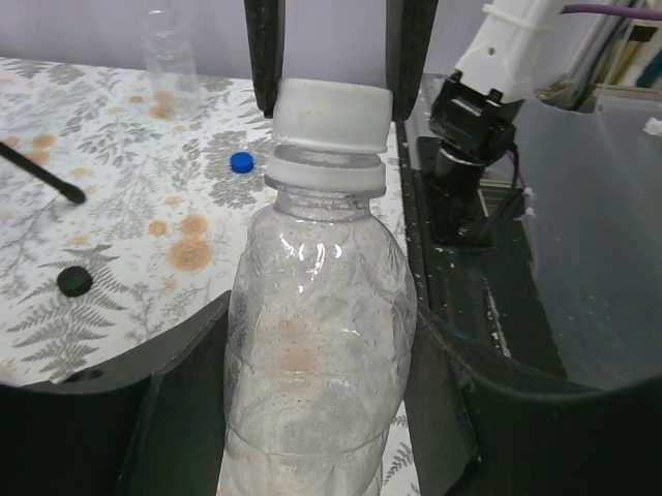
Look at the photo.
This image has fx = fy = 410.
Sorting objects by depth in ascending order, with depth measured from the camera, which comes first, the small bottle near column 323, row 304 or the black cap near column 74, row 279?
the small bottle

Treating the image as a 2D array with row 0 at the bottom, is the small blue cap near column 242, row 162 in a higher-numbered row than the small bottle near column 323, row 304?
yes

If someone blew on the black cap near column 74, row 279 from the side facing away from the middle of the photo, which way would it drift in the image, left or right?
right

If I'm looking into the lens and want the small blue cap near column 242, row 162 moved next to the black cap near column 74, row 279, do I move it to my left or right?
right

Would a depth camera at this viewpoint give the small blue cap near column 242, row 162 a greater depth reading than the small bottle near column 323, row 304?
yes

